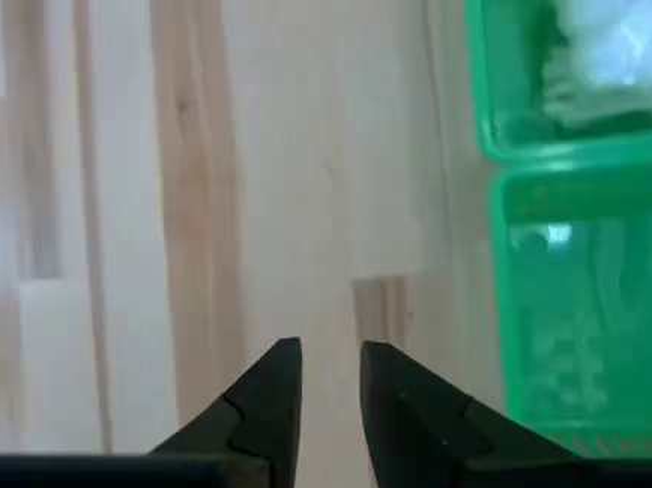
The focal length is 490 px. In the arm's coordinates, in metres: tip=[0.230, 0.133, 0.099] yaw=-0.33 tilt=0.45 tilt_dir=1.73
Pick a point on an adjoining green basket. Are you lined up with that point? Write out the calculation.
Adjoining green basket: pixel (630, 239)
Going straight down, the gripper lands at: (363, 322)
Offset right in the image ≈ 0.106 m
Offset up in the image ≈ 0.035 m
Image right, in the arm's axes = (cos(yaw), sin(yaw)) = (cos(-0.33), sin(-0.33)) = (0.946, -0.324)
Image up, in the arm's axes = (-sin(yaw), cos(yaw)) = (0.324, 0.946)
Move = offset right * image right + offset up * image up = 0.106 * (0.946, -0.324) + 0.035 * (0.324, 0.946) = (0.112, -0.001) m
Target = tip + move = (0.230, 0.133) + (0.112, -0.001) = (0.342, 0.132) m
Length of the move = sqrt(0.112^2 + (-0.001)^2) = 0.112 m
Lined up (within 0.02 m)? 0.112 >= 0.02, so no
